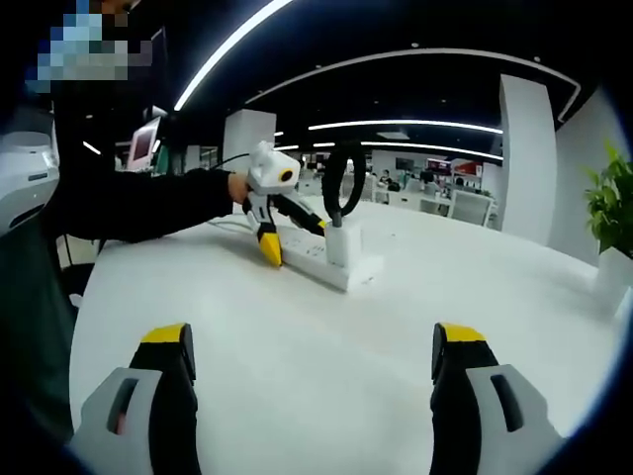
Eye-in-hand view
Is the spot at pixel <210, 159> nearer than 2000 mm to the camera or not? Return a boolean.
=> false
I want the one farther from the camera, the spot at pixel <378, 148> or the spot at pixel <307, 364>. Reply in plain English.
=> The spot at pixel <378, 148> lies farther out.
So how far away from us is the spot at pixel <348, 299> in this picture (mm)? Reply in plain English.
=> Close to 227 mm.
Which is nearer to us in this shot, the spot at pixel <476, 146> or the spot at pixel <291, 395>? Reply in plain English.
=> I'd say the spot at pixel <291, 395>.
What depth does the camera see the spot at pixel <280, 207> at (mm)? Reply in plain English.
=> The spot at pixel <280, 207> sits about 377 mm away.
